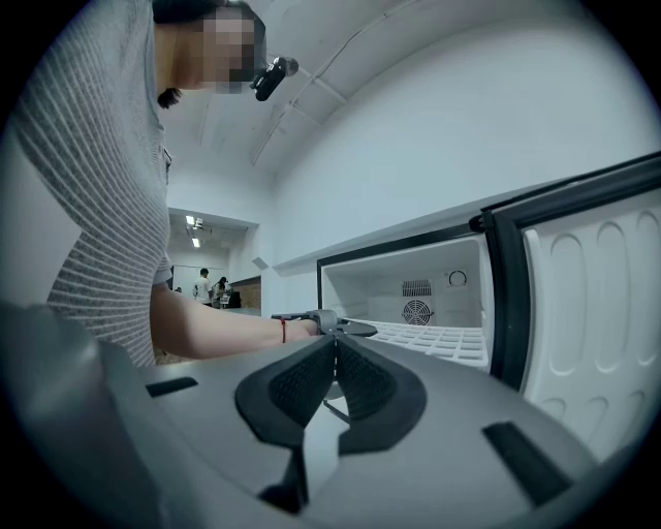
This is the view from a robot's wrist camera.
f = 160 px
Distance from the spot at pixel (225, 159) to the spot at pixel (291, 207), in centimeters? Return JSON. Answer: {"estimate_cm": 148.7}
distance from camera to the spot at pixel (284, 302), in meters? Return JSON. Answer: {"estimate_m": 1.995}
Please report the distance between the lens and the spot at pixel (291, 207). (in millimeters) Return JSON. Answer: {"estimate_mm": 1851}
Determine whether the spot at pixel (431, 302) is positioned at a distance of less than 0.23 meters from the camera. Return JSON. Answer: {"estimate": false}
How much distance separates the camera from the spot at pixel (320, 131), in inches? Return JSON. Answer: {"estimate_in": 62.4}
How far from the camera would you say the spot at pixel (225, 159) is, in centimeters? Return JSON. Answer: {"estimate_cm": 189.4}
